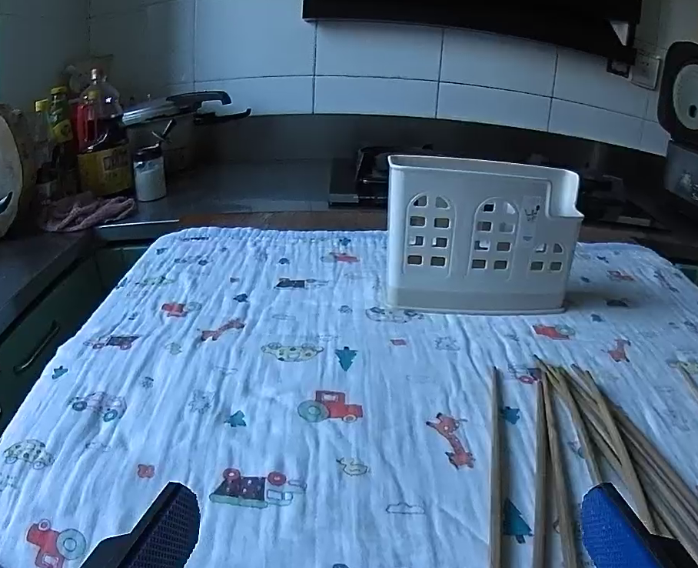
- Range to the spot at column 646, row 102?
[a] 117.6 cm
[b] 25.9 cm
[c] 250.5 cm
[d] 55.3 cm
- a
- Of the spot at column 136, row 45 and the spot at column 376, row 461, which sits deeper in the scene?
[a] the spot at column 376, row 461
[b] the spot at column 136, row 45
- b
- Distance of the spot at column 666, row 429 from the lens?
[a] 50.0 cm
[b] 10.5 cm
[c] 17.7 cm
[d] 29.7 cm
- d
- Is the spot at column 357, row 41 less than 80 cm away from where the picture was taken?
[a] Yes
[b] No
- b
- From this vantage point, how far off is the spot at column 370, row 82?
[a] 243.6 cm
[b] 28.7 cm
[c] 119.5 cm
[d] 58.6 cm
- c
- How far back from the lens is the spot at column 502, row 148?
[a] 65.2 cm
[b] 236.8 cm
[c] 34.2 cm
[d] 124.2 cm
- d
